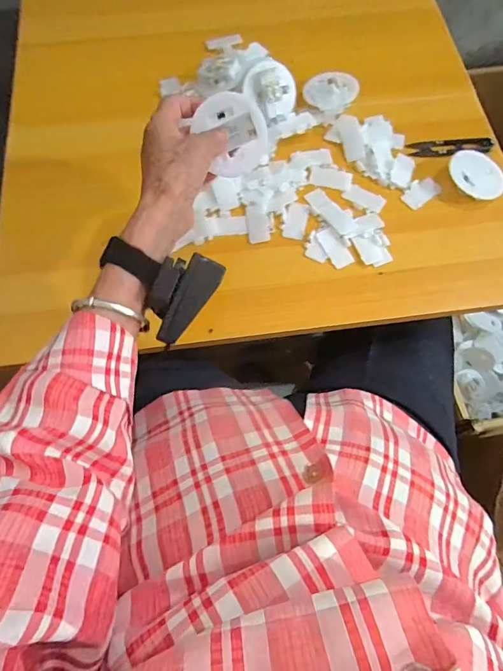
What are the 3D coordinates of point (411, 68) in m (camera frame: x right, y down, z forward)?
(0.231, -0.385, 0.602)

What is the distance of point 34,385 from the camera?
263 millimetres

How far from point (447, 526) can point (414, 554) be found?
0.219 ft

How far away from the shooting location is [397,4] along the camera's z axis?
63.7 cm

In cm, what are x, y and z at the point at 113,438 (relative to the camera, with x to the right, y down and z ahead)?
(-9.1, 6.8, 27.5)

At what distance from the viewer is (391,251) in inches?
17.82

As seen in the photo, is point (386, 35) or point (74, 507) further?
point (386, 35)

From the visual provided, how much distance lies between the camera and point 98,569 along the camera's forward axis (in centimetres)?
21.0

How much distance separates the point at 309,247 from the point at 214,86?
0.234 m

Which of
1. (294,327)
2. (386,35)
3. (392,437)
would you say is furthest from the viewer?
(386,35)

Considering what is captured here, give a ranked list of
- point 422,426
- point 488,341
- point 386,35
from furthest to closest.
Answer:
point 488,341 → point 386,35 → point 422,426

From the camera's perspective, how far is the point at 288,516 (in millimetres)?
235

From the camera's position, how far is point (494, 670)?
17.8 cm

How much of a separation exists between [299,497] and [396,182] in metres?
0.390

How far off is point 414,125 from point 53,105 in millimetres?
506

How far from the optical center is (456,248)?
45.3cm

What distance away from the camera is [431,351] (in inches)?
18.89

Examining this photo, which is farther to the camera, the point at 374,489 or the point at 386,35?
the point at 386,35

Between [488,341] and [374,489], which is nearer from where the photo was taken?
[374,489]

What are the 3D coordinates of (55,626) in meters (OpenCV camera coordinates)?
(-0.081, 0.120, 0.172)

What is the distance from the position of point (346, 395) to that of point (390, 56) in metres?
0.548

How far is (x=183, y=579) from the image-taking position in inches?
9.23

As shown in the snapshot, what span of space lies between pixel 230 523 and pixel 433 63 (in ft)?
2.131
